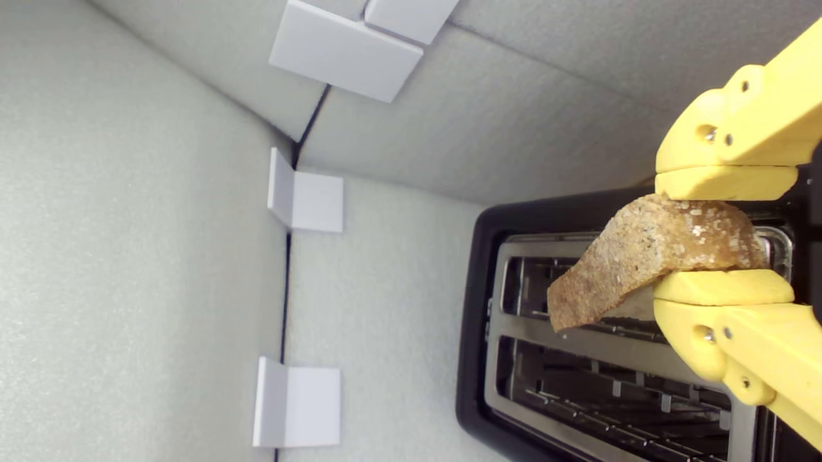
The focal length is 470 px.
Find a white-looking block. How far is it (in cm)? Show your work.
Location: (329, 49)
Endpoints: (278, 30), (408, 76)
Span in the image = sqrt((408 - 278)^2 + (76 - 30)^2) = 138 px
Real span ≈ 12.0 cm
Distance = focal length * real span / span in the image = 470 * 12.0 / 138 = 40.9 cm
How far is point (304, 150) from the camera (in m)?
0.547
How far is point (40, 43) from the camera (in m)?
0.314
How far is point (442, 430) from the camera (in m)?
0.516
